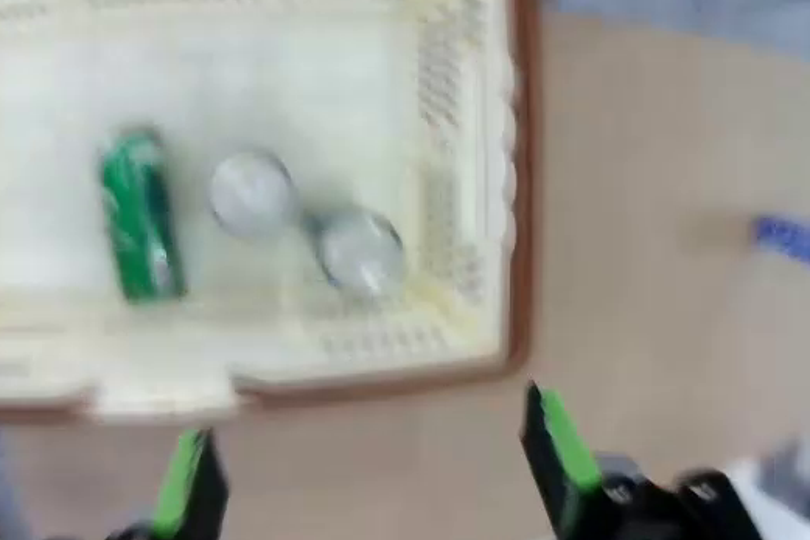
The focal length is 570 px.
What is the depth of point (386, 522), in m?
0.516
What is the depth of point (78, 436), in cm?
44.3
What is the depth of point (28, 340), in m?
0.342
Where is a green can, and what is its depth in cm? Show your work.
Location: (139, 217)
Edges: (126, 131), (152, 301)
Size in the image = √((152 - 126)² + (301 - 131)²) = 172 px
True size ≈ 12.3 cm
Depth = focal length · true size / size in the image = 570 · 12.3 / 172 = 40.8 cm
